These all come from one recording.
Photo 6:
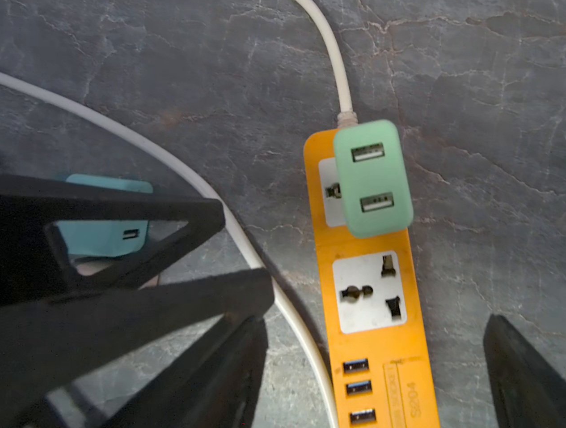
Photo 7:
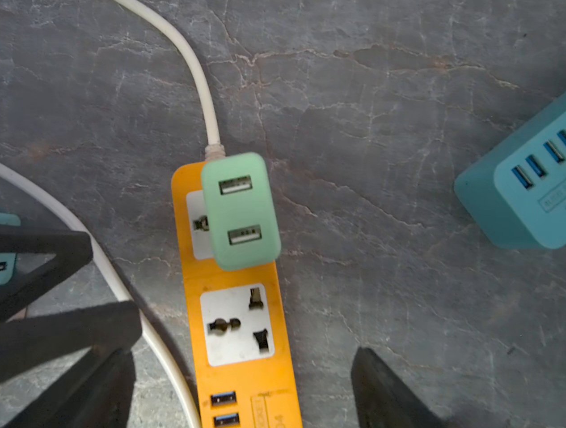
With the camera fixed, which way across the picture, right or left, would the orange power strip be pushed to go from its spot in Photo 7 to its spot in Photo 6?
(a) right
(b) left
a
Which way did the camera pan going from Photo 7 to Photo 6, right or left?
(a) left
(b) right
a
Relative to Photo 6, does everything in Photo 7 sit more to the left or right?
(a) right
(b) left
b
